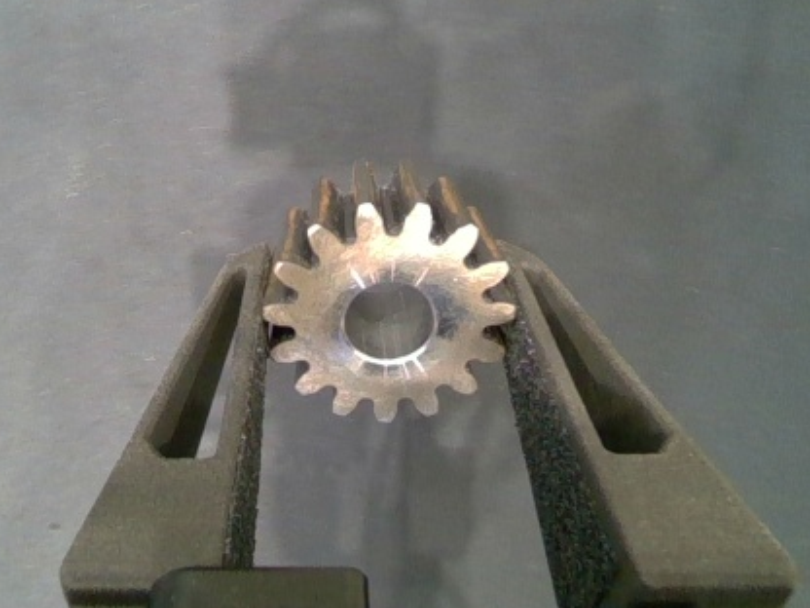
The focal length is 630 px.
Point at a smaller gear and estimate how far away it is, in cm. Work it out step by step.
Position in the image: (384, 316)
Edges: (283, 258), (485, 329)
Size in pixels = √((485 - 283)² + (329 - 258)²) = 214 px
Real size ≈ 3.5 cm
Depth = focal length × real size / size in pixels = 630 × 3.5 / 214 = 10.3 cm
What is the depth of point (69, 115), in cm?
18.5
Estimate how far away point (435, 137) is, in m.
0.19
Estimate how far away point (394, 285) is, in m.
0.10
